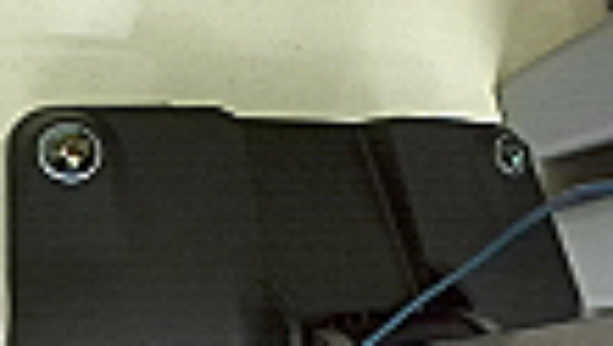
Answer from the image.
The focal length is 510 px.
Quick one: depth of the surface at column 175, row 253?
Around 45.0 cm.

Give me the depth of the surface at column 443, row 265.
Around 57.1 cm.

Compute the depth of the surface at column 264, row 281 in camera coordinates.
That's 46.5 cm.

